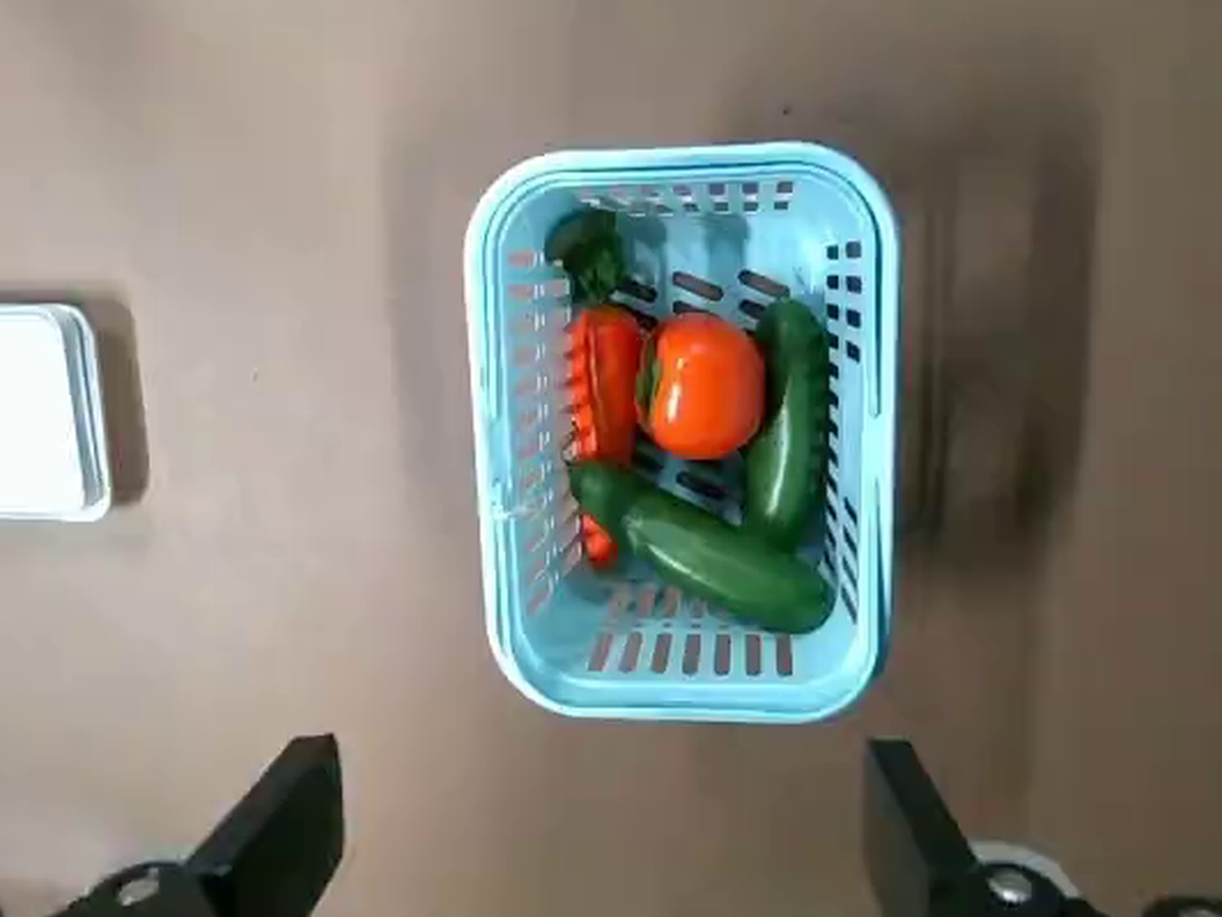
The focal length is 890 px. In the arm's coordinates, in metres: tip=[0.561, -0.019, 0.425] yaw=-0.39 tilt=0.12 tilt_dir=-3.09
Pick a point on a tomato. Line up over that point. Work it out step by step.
Tomato: at (704, 387)
Going straight down, the gripper lands at: (711, 431)
Offset right in the picture ≈ -0.004 m
Offset up in the picture ≈ 0.024 m
Picture right, in the arm's axes = (cos(yaw), sin(yaw)) = (cos(-0.39), sin(-0.39)) = (0.925, -0.380)
Picture up, in the arm's axes = (-sin(yaw), cos(yaw)) = (0.380, 0.925)
Move = offset right · picture right + offset up · picture up = -0.004 · (0.925, -0.380) + 0.024 · (0.380, 0.925) = (0.005, 0.024) m
Goal = tip + move = (0.561, -0.019) + (0.005, 0.024) = (0.566, 0.005) m
Length of the move = √(0.005² + 0.024²) = 0.025 m
Lined up before the move (within 0.02 m)? 0.025 ≥ 0.02, so no
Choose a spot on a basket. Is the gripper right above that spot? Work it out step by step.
Basket: at (733, 226)
Going straight down, the gripper lands at: (711, 431)
Offset right in the picture ≈ 0.010 m
Offset up in the picture ≈ 0.115 m
Picture right, in the arm's axes = (cos(yaw), sin(yaw)) = (cos(-0.39), sin(-0.39)) = (0.925, -0.380)
Picture up, in the arm's axes = (-sin(yaw), cos(yaw)) = (0.380, 0.925)
Move = offset right · picture right + offset up · picture up = 0.010 · (0.925, -0.380) + 0.115 · (0.380, 0.925) = (0.053, 0.103) m
Goal = tip + move = (0.561, -0.019) + (0.053, 0.103) = (0.614, 0.084) m
Length of the move = √(0.053² + 0.103²) = 0.116 m
Lined up (within 0.02 m)? 0.116 ≥ 0.02, so no
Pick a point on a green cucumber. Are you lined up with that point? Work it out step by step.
Green cucumber: at (713, 559)
Going straight down, the gripper lands at: (711, 431)
Offset right in the picture ≈ 0.001 m
Offset up in the picture ≈ -0.072 m
Picture right, in the arm's axes = (cos(yaw), sin(yaw)) = (cos(-0.39), sin(-0.39)) = (0.925, -0.380)
Picture up, in the arm's axes = (-sin(yaw), cos(yaw)) = (0.380, 0.925)
Move = offset right · picture right + offset up · picture up = 0.001 · (0.925, -0.380) + (-0.072) · (0.380, 0.925) = (-0.026, -0.067) m
Goal = tip + move = (0.561, -0.019) + (-0.026, -0.067) = (0.535, -0.086) m
Length of the move = √((-0.026)² + (-0.067)²) = 0.072 m
Lined up (within 0.02 m)? 0.072 ≥ 0.02, so no
